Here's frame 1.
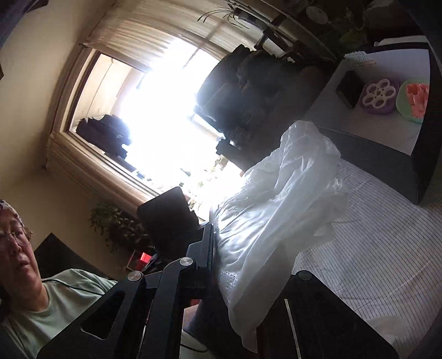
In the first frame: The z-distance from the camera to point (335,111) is 0.37 metres.
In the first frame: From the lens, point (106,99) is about 2.49 metres away.
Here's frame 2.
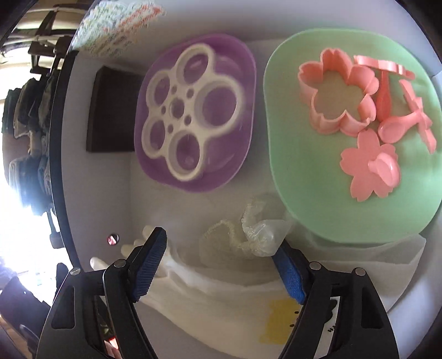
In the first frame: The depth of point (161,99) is 2.90 metres.
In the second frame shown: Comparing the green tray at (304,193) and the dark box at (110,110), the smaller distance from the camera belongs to the green tray.
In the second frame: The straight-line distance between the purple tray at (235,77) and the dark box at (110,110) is 0.13 metres.
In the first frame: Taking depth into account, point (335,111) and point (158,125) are 3.20 metres apart.
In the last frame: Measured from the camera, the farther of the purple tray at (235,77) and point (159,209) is point (159,209).
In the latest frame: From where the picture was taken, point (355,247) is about 0.08 metres away.
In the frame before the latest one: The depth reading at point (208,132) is 3.09 metres.
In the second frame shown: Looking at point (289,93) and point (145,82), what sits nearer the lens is point (289,93).
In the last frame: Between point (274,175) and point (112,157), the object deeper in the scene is point (112,157).
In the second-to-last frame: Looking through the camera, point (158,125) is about 3.05 metres away.
